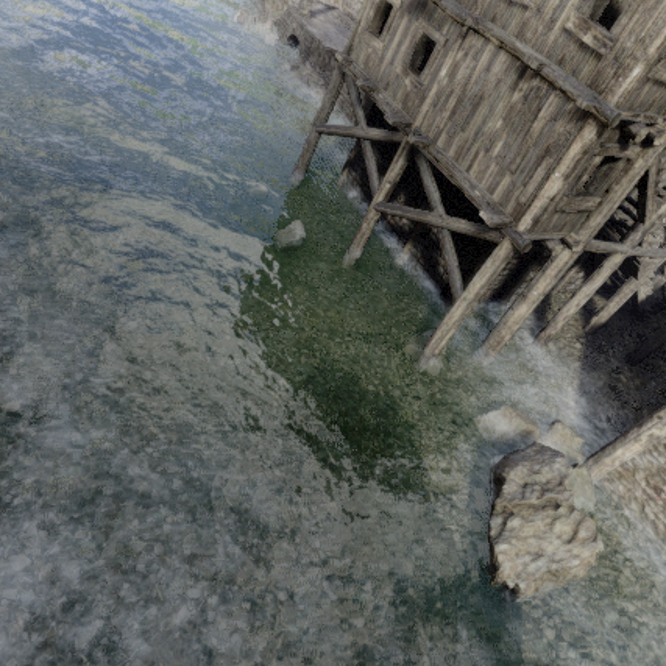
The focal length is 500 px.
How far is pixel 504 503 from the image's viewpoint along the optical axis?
32.1ft

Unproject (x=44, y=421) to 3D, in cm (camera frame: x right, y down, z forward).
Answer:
(-532, 166, 910)

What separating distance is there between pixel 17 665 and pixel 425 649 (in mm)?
6246

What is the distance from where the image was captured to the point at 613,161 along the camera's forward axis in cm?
1138

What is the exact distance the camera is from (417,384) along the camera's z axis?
44.5 ft

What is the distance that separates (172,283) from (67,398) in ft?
14.9

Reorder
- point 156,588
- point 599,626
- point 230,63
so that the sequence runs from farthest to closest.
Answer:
point 230,63 → point 599,626 → point 156,588

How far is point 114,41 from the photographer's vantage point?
77.3 feet

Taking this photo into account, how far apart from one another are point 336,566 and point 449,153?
10.3 metres

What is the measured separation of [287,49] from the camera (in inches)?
1212

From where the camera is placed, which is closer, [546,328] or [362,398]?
[362,398]

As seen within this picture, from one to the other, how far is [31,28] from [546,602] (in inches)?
1073

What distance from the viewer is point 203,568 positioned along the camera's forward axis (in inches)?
323

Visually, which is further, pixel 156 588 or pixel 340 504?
pixel 340 504

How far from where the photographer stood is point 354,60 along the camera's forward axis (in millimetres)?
16323

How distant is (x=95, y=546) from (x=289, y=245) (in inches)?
428

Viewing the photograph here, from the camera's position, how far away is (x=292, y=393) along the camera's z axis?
39.0 ft

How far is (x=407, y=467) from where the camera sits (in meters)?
11.4

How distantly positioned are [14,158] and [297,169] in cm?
912

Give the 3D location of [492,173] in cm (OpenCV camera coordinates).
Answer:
(377, -374, 1209)

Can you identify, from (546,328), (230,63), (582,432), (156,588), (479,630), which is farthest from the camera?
(230,63)

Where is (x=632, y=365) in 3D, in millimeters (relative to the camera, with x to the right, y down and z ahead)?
(9817, 1114, 16358)

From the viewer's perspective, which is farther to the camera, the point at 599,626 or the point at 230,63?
the point at 230,63
